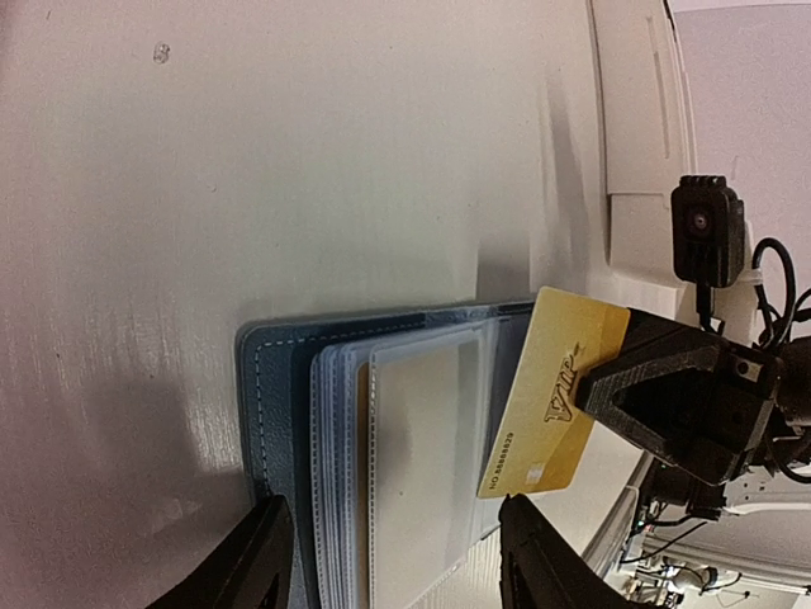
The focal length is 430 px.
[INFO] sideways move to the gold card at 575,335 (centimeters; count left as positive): -6.7
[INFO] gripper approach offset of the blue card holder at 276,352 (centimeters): 1.7
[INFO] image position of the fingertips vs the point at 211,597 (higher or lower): higher
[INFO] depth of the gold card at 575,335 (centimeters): 15.0
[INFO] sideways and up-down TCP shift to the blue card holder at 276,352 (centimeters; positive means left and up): [2.6, 3.7]
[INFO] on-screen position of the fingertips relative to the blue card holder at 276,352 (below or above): below
